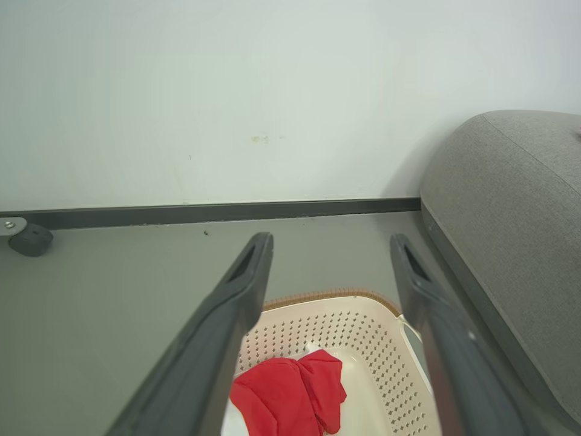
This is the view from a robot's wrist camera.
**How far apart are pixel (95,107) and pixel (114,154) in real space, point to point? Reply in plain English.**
Around 8.4 cm, point to point.

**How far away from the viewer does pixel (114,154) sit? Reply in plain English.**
Roughly 55.0 cm.

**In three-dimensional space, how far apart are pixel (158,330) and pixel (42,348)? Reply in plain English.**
~16.6 cm

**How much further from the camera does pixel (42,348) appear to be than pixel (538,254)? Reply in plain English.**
Just about 9.5 cm.

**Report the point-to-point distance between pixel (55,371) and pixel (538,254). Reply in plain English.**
About 72.8 cm, straight-line.

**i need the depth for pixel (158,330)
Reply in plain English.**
49.8 cm.

